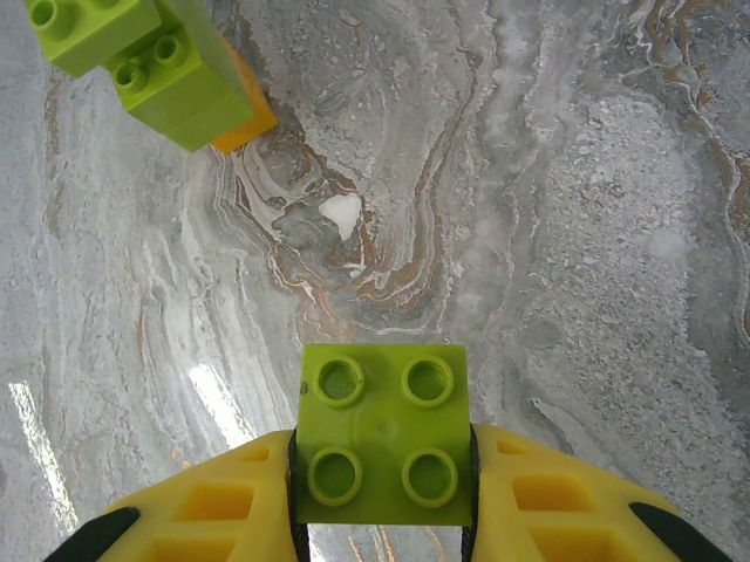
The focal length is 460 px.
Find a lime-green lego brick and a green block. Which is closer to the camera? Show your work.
Lime-green lego brick: pixel (82, 34), depth ≈ 13.0 cm
Green block: pixel (383, 430), depth ≈ 8.2 cm
Compare the depths: 8.2 < 13.0
Closer: green block
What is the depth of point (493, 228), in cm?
18.3
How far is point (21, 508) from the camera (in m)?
0.210
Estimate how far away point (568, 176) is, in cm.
18.0
